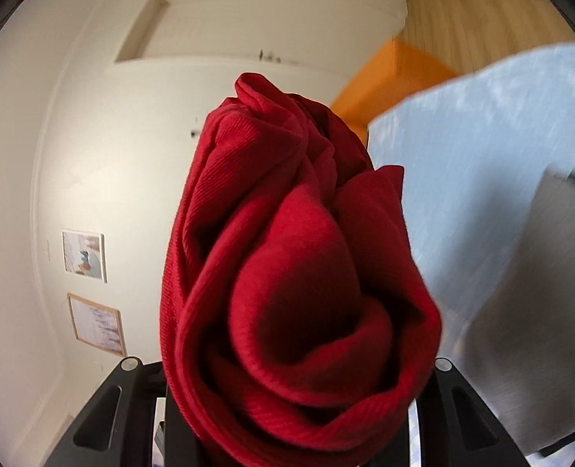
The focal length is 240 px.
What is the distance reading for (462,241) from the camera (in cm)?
34.6

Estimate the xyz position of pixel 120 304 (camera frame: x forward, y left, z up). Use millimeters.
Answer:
(1266, 1115, -462)

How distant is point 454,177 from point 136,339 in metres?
1.874

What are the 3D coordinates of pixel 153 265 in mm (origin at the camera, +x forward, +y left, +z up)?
(1245, 786, -178)

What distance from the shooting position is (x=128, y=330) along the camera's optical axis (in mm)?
1300

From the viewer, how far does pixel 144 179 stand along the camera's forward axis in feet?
3.789

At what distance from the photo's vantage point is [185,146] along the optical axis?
1.156m

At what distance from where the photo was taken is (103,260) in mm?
1198

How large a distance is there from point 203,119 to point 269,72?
0.464 metres

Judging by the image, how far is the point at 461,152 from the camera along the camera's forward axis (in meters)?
0.348

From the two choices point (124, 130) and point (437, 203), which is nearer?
point (437, 203)

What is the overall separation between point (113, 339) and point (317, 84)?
7.149 feet

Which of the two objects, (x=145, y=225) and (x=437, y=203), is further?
(x=145, y=225)

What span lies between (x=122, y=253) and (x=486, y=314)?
5.333ft

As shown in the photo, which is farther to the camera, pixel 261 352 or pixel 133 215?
pixel 133 215

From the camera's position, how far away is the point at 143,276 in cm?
125.1

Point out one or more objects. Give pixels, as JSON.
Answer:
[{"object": "red garment", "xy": [287, 256]}]

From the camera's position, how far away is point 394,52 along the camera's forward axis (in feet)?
1.421
